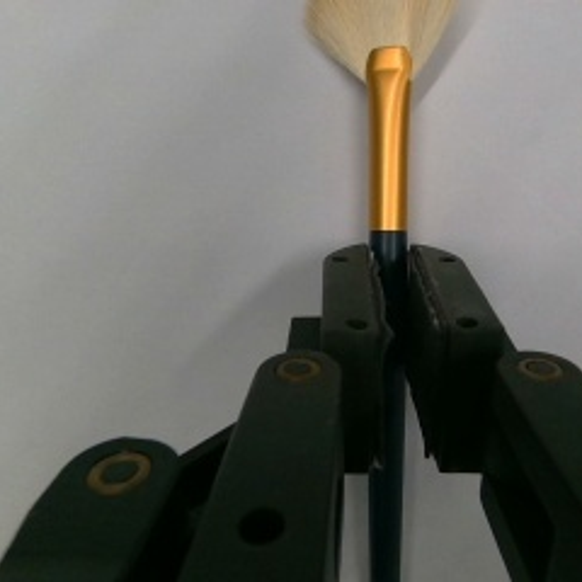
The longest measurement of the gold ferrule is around 1.3 inches.
